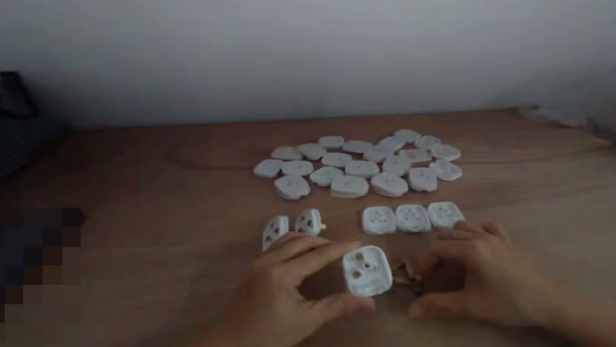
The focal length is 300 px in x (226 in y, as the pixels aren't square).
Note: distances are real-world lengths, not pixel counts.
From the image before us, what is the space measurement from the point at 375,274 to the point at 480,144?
1.179 feet

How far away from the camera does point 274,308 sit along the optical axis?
0.881 ft

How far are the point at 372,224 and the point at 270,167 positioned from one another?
0.671ft

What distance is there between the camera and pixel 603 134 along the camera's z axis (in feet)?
1.48

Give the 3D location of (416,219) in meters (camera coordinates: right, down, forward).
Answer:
(0.131, 0.071, 0.372)

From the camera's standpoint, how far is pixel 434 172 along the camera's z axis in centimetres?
43.1

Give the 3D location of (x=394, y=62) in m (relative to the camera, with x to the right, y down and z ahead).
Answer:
(0.158, -0.270, 0.503)

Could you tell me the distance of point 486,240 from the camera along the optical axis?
0.27m

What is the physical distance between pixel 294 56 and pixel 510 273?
19.74 inches

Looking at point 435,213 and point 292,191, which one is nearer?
point 435,213

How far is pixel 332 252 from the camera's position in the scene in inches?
11.15

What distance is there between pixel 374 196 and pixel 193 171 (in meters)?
0.29

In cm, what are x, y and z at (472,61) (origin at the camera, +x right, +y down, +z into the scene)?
(30.2, -26.9, 47.7)

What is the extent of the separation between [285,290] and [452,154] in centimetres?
35.1

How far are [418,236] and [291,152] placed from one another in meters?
0.27

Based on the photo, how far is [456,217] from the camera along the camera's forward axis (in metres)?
0.36

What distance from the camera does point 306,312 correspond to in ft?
0.87

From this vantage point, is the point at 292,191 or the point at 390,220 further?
the point at 292,191

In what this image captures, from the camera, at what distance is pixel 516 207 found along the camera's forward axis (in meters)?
0.36

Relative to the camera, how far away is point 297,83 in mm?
544
